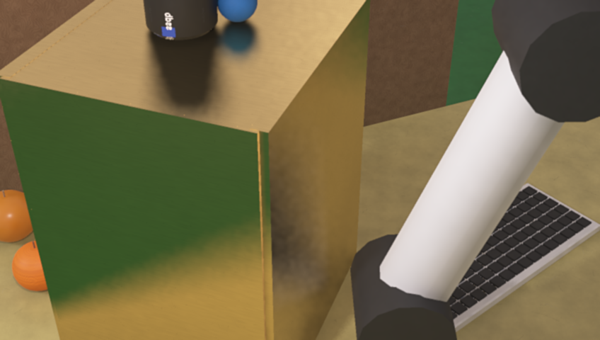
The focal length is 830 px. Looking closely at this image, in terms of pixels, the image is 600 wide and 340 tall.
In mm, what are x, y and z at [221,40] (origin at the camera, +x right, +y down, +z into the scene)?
(-79, -131, 836)

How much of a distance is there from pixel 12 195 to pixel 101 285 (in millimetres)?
326

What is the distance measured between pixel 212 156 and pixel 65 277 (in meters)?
0.285

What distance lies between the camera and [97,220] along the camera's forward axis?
83.7 cm

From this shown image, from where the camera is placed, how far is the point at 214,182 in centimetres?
74.9

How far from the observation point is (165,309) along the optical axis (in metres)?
0.879

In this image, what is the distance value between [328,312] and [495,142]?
46.9cm

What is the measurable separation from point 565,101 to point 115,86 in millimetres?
395

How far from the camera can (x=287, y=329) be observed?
89.1 cm

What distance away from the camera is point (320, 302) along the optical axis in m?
1.008

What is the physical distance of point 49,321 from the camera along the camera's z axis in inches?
41.40

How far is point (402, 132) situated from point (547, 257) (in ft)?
1.206

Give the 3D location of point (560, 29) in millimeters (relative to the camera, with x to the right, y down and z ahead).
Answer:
(182, -98, 579)

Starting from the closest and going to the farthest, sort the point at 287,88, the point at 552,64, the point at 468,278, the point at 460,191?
the point at 552,64
the point at 460,191
the point at 287,88
the point at 468,278

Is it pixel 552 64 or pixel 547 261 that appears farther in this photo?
pixel 547 261

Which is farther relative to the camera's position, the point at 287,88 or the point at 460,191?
the point at 287,88

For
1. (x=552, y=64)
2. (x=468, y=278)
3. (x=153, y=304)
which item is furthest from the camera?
(x=468, y=278)

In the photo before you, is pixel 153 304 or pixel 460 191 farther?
pixel 153 304

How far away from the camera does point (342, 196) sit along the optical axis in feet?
3.291

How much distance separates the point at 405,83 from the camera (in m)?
1.879

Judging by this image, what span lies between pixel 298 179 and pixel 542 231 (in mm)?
500

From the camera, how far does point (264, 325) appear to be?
0.836m

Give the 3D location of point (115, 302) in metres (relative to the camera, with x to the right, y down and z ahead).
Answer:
(-0.201, 0.144, 0.904)
